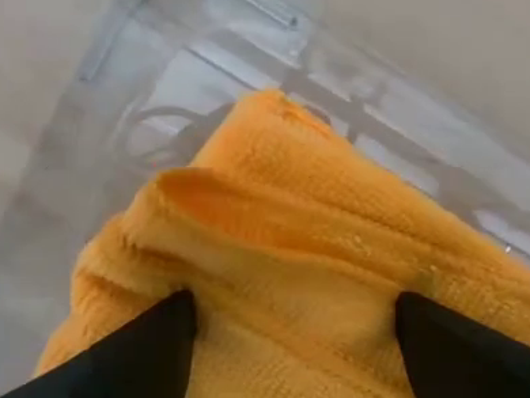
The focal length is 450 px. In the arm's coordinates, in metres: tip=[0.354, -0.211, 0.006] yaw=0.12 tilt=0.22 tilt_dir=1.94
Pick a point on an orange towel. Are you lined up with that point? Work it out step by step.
Orange towel: pixel (281, 228)
Where the gripper would land: (304, 315)
Gap right in the picture: about -0.005 m
Gap up in the picture: about 0.022 m
Picture right, in the arm's axes = (cos(yaw), sin(yaw)) = (cos(0.12), sin(0.12)) = (0.993, 0.120)
Picture up, in the arm's axes = (-sin(yaw), cos(yaw)) = (-0.120, 0.993)
Move = gap right * picture right + gap up * picture up = -0.005 * (0.993, 0.120) + 0.022 * (-0.120, 0.993) = (-0.008, 0.021) m
New position = tip + move = (0.354, -0.211) + (-0.008, 0.021) = (0.346, -0.190) m
Length of the move = sqrt((-0.008)^2 + 0.021^2) = 0.022 m
Lined up (within 0.02 m)? 0.022 >= 0.02, so no
